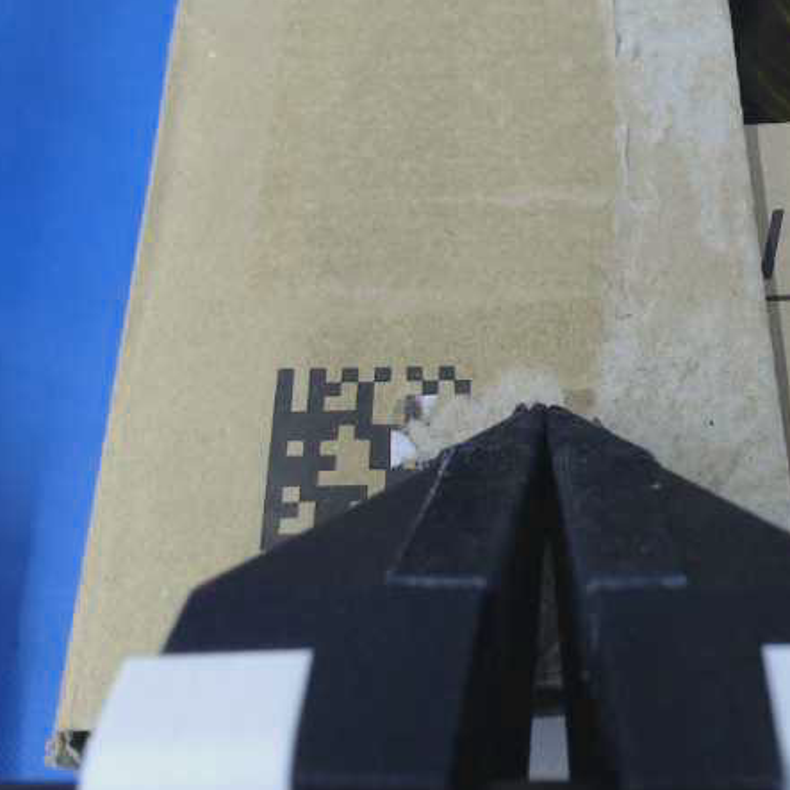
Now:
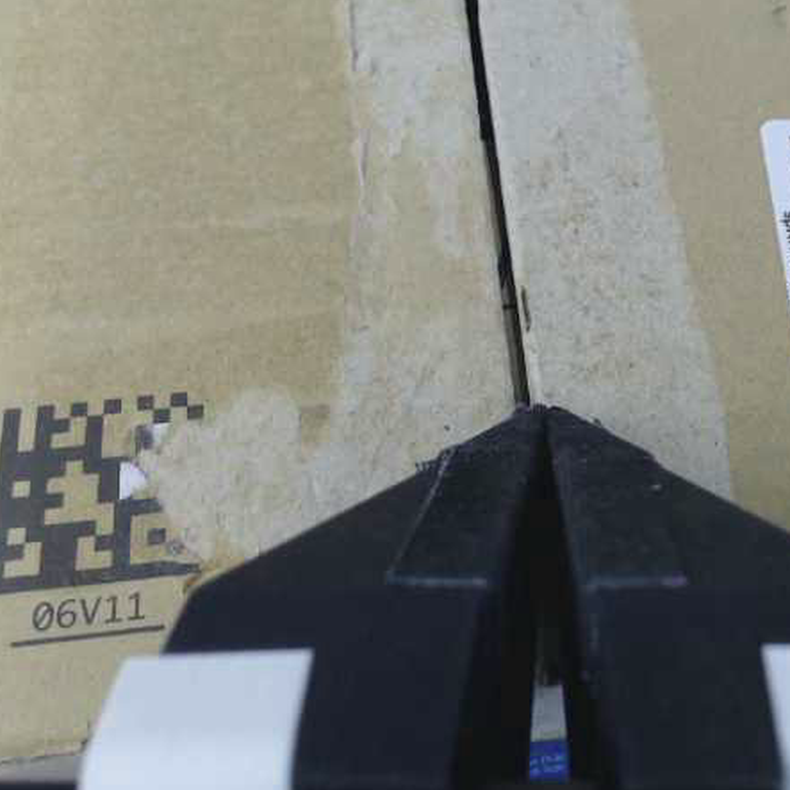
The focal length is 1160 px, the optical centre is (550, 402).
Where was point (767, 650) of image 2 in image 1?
on the gripper
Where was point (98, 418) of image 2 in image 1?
[369, 384]
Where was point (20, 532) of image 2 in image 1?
[294, 490]
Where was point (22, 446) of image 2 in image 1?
[295, 406]
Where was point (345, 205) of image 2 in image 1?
[608, 191]
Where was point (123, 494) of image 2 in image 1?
[394, 462]
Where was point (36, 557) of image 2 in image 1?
[310, 516]
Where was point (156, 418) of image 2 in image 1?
[424, 389]
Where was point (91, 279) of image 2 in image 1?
[361, 247]
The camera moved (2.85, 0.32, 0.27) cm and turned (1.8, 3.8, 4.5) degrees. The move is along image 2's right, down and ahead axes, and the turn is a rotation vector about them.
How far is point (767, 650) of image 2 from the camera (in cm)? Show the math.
Match in image 1: it moves with the camera, so can't triangulate
Depth ≈ 8.5 cm
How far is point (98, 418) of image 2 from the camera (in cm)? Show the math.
Match in image 1: (369, 384)
Lens distortion: small
Without the rotation = (369, 384) rotated by (-1.8, -3.8, -4.5) degrees = (290, 438)
Disparity in x = 290 − 98 = 192 px
Pixels from centre = 290 − 550 = -260 px
Depth = (focal length × move right − pixels from centre × move ahead) ÷ disparity = (1160 × 2.85 − (-260) × 0.27) ÷ 192 = (3306 − (-70.2)) ÷ 192 = 3376.2 ÷ 192 = 17.6 cm
